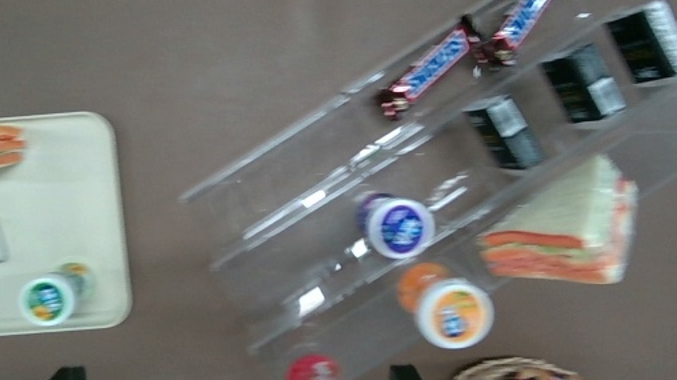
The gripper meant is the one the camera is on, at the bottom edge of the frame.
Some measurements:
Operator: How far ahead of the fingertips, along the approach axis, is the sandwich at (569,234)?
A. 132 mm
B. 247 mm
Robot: B
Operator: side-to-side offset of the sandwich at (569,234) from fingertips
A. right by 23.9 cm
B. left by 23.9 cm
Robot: A
